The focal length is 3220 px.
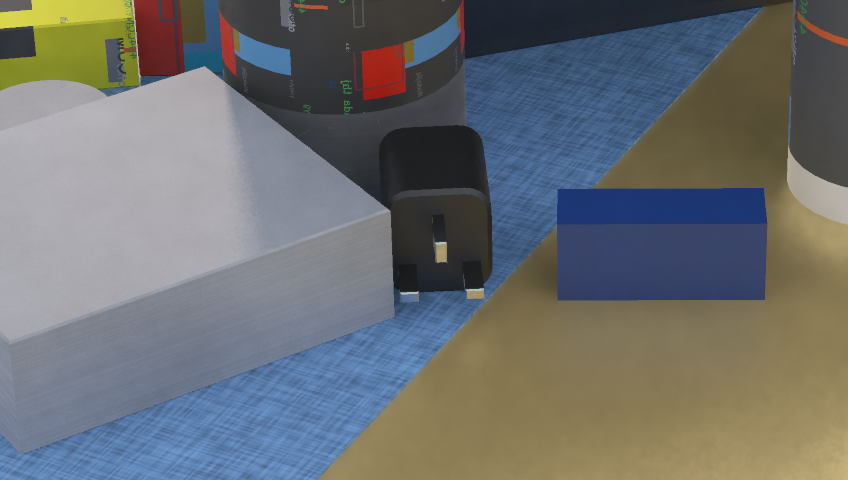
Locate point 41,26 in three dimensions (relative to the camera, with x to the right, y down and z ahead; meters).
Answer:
(-0.145, -0.081, 1.218)

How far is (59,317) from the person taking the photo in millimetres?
1015

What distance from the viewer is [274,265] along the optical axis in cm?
105.0

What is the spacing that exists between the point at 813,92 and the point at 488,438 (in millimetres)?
187

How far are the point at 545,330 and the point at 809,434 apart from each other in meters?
0.104

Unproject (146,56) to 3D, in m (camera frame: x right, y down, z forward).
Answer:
(-0.107, -0.071, 1.238)

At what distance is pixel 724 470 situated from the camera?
1011mm

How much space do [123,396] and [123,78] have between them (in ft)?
0.740

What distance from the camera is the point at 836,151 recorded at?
1.125m

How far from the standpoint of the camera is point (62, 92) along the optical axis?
3.868 ft

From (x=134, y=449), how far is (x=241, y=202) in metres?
0.097

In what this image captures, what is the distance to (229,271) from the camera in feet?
3.414

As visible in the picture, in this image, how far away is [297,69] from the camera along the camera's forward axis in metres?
1.124

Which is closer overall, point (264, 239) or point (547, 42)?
point (264, 239)

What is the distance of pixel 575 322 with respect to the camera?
108.7 centimetres

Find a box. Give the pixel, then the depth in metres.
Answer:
(170, 254), 1.046 metres

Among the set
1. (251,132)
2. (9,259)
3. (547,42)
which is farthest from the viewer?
(547,42)

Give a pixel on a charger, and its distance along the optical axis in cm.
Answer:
(437, 210), 108.5 cm

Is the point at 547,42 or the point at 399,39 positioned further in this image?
the point at 547,42
